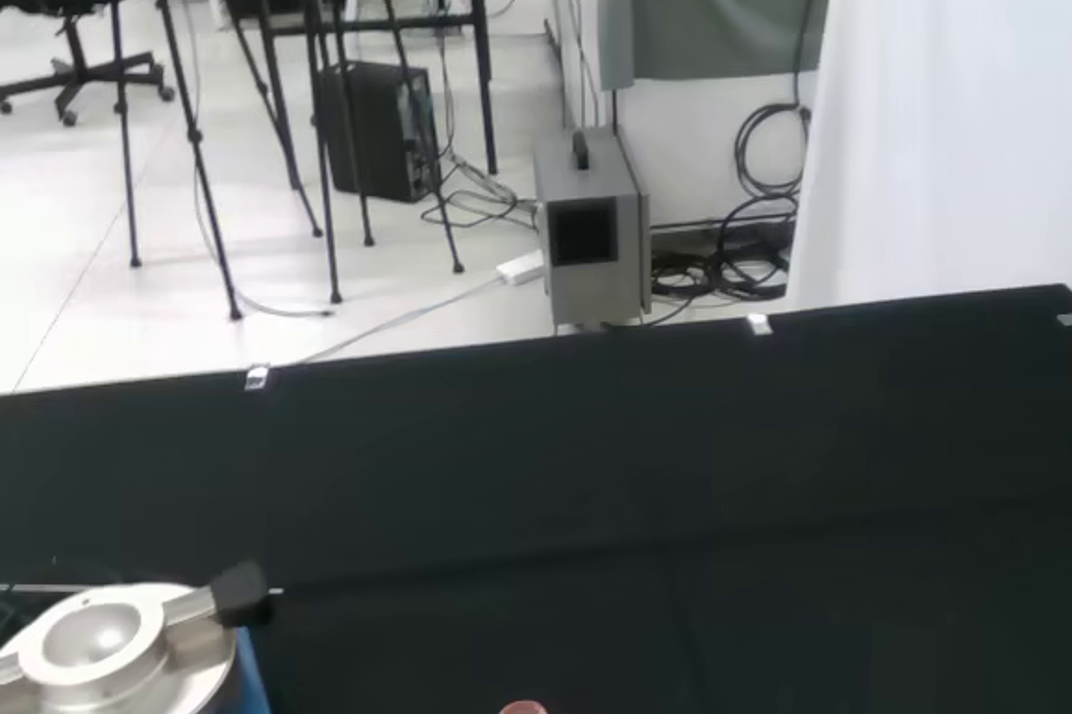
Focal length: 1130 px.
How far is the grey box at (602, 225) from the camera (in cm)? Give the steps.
Actual size ≈ 23.0 cm
Edges: (539, 231), (648, 222)
Apparent size = √((648 − 539)² + (231 − 222)²) = 109 px
Depth = focal length × actual size ÷ apparent size = 1130 × 23.0 ÷ 109 = 238.4 cm
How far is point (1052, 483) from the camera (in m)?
0.904
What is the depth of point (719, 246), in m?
2.830
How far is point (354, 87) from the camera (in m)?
3.150
